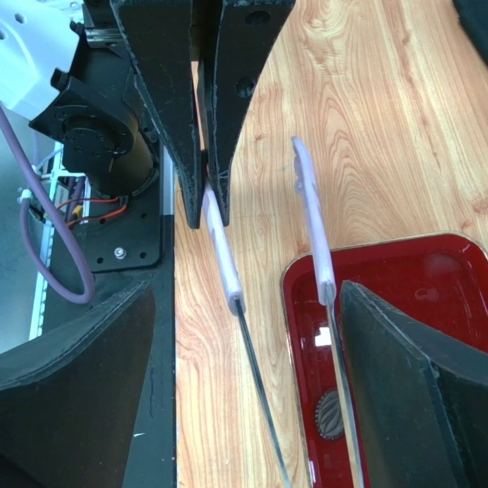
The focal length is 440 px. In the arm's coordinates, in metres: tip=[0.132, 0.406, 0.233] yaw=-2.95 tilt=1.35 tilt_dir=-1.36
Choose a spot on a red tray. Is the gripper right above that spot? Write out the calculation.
Red tray: pixel (429, 273)
Spot straight below the gripper: (274, 387)
Error right in the picture ≈ 0.131 m
Error up in the picture ≈ 0.087 m
Picture right, in the arm's axes = (cos(yaw), sin(yaw)) = (cos(-2.95), sin(-2.95)) = (-0.982, -0.190)
Picture up, in the arm's axes = (-sin(yaw), cos(yaw)) = (0.190, -0.982)
Move = error right * picture right + error up * picture up = 0.131 * (-0.982, -0.190) + 0.087 * (0.190, -0.982) = (-0.112, -0.110) m
Target = tip + move = (0.132, 0.406) + (-0.112, -0.110) = (0.020, 0.296) m
Distance to move = sqrt((-0.112)^2 + (-0.110)^2) = 0.157 m
Lined up (within 0.02 m)? 0.157 >= 0.02, so no
